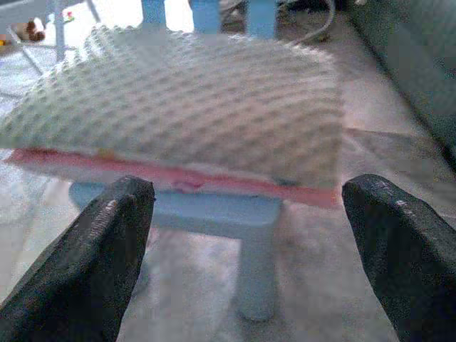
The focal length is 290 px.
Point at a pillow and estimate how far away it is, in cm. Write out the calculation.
Pixel: (185, 99)
Edges: (40, 81), (342, 119)
Size in the image = sqrt((342 - 40)**2 + (119 - 81)**2) = 304 px
Real size ~ 35.9 cm
Depth = focal length * real size / size in the image = 290 * 35.9 / 304 = 34.2 cm
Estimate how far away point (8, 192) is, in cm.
79.7
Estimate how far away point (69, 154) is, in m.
0.334
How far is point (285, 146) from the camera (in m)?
0.287
